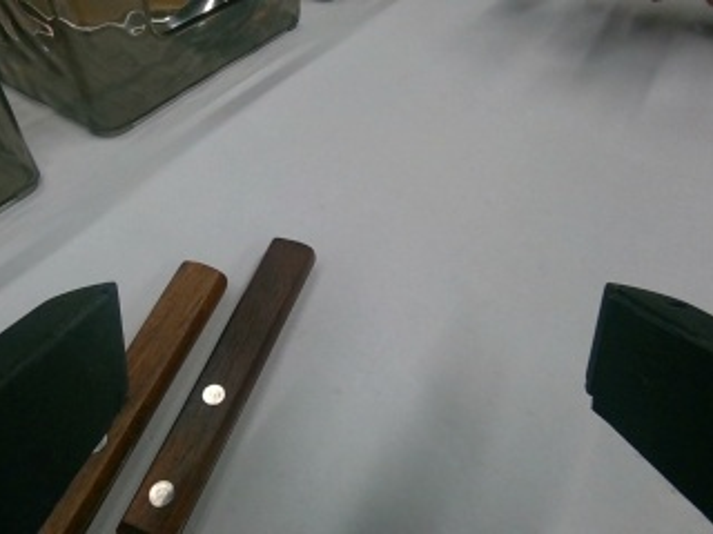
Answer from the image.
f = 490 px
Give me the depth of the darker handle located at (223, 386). 5.1 inches.
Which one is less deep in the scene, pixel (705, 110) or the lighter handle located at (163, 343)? The lighter handle located at (163, 343).
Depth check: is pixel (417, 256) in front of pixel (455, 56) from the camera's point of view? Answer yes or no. Yes.
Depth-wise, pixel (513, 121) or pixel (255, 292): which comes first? I'd say pixel (255, 292).
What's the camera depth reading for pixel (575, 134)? The depth is 9.8 inches.
